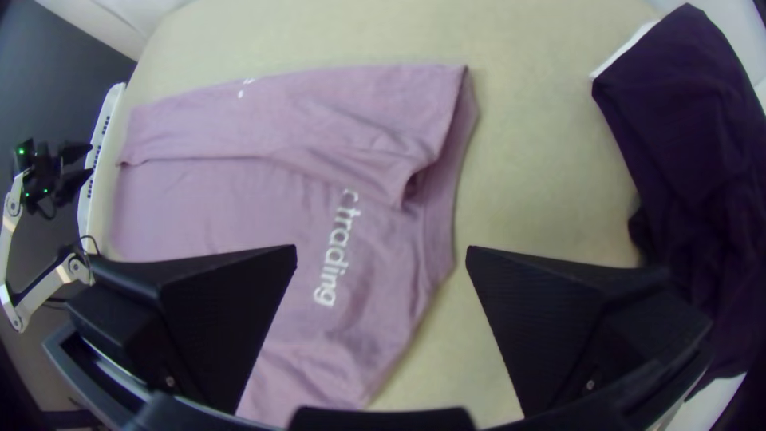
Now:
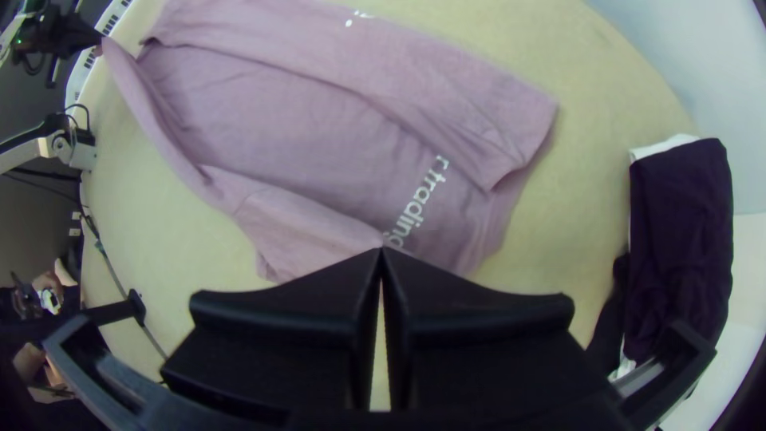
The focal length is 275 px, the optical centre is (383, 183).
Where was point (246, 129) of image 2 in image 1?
[195, 222]
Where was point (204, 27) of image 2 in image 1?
[154, 141]
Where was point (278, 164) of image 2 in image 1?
[222, 245]
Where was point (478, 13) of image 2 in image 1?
[355, 22]
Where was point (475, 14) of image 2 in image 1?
[352, 25]
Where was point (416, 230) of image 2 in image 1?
[342, 278]
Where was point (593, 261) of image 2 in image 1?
[596, 236]
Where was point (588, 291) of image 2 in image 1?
hidden
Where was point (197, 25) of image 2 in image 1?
[149, 141]
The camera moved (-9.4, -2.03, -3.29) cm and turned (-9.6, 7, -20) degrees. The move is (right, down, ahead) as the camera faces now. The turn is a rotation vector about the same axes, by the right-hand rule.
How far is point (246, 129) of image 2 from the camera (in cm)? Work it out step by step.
Match in image 1: (195, 222)
Lens distortion: too large to triangulate
Depth ≈ 25.8 cm
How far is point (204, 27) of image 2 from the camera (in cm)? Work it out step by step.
Match in image 1: (154, 141)
Lens distortion: too large to triangulate
Depth ≈ 28.9 cm
